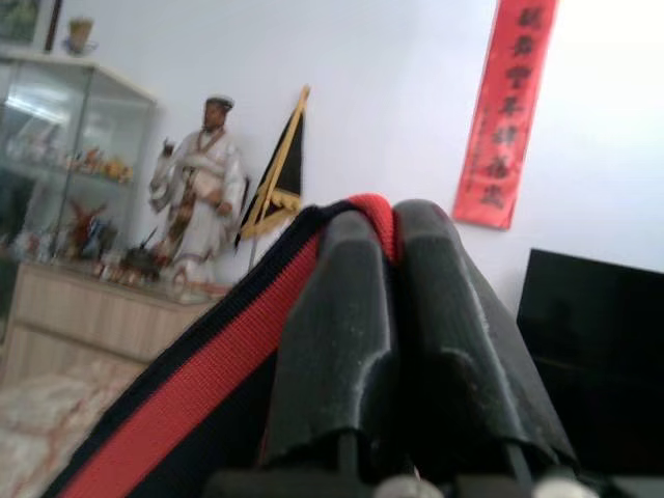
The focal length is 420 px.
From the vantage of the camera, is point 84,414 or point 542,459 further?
point 84,414

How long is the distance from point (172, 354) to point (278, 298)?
0.086ft

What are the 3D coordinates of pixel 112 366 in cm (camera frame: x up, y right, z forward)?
(-31.7, -56.2, 107.7)

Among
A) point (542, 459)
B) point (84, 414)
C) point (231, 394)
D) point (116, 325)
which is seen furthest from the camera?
point (116, 325)

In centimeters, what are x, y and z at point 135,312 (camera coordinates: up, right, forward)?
(-17.7, -50.0, 107.0)

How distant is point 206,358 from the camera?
8.7 centimetres

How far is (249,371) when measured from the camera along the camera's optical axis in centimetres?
8.6

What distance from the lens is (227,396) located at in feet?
0.28

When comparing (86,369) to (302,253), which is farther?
(86,369)

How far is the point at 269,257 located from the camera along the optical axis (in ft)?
0.30

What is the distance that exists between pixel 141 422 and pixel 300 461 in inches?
1.66

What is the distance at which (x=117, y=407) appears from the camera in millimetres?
93

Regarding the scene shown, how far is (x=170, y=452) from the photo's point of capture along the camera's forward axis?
0.09m

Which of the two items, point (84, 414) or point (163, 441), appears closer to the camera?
point (163, 441)

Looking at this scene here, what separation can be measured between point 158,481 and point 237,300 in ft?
0.13

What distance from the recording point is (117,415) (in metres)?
0.09

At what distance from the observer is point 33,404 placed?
2.755 feet

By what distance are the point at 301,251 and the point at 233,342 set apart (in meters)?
0.02

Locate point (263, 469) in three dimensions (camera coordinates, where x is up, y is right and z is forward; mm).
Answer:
(-35, -11, 66)

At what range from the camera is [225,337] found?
0.09 metres

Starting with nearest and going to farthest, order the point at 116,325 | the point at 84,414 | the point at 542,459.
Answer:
the point at 542,459 → the point at 84,414 → the point at 116,325

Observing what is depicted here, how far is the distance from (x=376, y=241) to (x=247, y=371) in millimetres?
38
